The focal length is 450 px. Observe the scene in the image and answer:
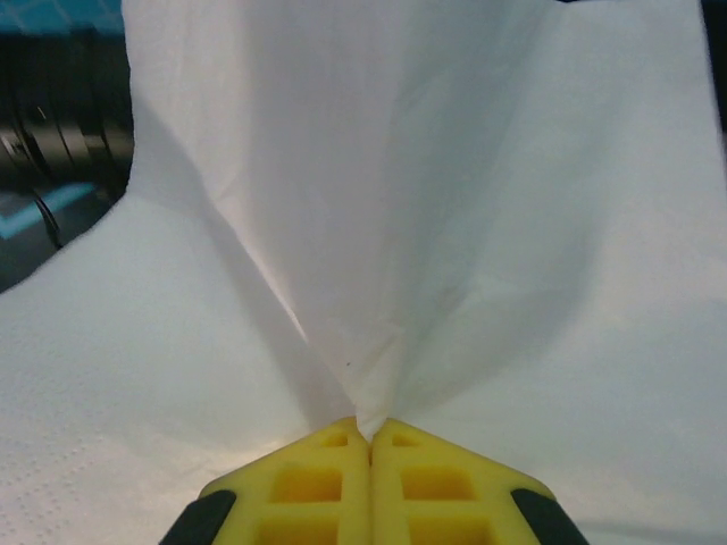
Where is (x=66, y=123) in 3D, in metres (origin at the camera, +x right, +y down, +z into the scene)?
(-0.106, -0.055, 0.157)

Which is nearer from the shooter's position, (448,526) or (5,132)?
(448,526)

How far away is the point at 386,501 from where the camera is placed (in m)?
0.061

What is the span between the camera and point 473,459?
0.072 meters

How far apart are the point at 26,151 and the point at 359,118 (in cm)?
12.1

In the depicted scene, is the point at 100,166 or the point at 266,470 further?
the point at 100,166

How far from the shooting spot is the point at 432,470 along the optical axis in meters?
0.071

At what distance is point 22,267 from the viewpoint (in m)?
0.524

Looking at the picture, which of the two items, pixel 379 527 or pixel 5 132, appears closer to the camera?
pixel 379 527

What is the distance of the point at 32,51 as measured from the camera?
0.508 feet

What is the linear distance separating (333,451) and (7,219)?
0.594m

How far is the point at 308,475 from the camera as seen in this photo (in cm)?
7.2

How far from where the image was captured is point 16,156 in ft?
0.519

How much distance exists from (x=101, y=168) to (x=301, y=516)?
0.164m

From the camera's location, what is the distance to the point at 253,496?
0.062m

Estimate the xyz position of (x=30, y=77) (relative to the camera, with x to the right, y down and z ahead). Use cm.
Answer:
(-11.6, -6.9, 15.2)

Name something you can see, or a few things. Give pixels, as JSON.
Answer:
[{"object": "white paper sheet", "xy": [398, 204]}]
